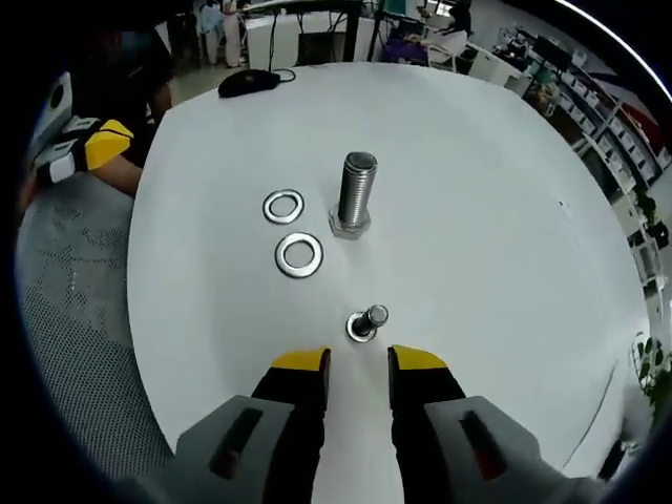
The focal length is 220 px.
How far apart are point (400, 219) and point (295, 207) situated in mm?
90

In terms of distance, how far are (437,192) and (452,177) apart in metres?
0.037

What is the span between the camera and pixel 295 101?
26.4 centimetres

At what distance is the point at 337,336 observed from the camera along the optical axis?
141 millimetres

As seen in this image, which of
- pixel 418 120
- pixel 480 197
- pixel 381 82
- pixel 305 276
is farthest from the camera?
pixel 381 82

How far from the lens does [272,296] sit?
0.485 feet

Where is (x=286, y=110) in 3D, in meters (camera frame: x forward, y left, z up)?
(0.250, 0.088, 0.190)

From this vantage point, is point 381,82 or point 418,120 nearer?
point 418,120

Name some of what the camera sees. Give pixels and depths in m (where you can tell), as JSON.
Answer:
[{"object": "upright threaded stud", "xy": [356, 195], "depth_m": 0.137}, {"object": "small bolt", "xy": [365, 321]}]

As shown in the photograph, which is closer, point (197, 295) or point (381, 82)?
point (197, 295)

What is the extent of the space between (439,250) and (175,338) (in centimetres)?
22.9

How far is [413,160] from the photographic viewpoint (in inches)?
8.82

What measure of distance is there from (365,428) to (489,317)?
0.433ft

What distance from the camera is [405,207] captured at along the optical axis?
193 millimetres

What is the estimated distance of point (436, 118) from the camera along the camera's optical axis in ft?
0.922

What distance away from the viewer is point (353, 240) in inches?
6.82

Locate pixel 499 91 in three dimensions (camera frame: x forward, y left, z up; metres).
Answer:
(0.493, -0.523, 0.557)

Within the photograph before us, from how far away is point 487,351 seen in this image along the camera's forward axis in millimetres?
142
